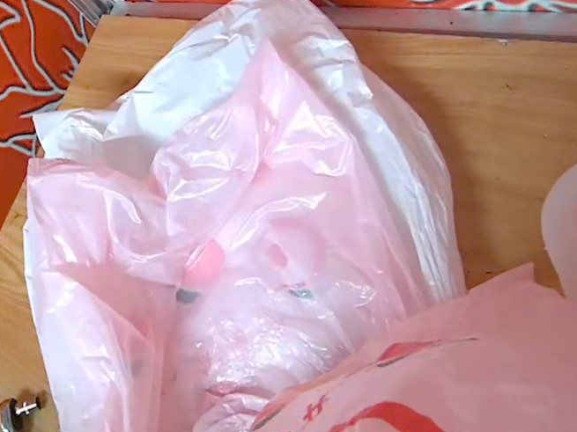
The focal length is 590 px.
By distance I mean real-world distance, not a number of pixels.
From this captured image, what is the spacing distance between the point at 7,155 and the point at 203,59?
0.358 metres

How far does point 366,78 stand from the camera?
48.1 centimetres

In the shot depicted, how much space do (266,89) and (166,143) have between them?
101 millimetres

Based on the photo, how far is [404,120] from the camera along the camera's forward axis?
46.7cm

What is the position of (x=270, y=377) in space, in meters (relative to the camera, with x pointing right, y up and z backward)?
(-0.020, -0.116, -0.473)

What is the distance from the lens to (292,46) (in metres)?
0.504

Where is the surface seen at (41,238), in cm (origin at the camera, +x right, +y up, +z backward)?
(-21.7, -1.8, -48.4)

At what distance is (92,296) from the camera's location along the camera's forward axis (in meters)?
0.469

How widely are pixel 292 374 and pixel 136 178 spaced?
7.84 inches

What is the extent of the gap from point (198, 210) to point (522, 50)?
0.277 meters

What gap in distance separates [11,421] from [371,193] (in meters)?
0.403

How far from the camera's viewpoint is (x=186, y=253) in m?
0.495

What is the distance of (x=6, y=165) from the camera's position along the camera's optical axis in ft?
2.380

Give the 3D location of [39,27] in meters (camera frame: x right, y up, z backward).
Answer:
(-0.331, 0.235, -0.724)

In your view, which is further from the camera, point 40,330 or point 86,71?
point 86,71

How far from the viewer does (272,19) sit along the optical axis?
20.35 inches

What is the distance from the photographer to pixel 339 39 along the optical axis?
49.6cm

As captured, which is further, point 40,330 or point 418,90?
point 418,90

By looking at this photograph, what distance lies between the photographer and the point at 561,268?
0.344 m

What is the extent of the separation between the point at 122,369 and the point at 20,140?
0.412 m

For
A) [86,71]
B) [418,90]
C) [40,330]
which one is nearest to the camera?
[40,330]

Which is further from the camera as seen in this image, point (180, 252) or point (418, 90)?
point (418, 90)

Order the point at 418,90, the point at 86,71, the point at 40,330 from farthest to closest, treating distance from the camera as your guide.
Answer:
the point at 86,71
the point at 418,90
the point at 40,330
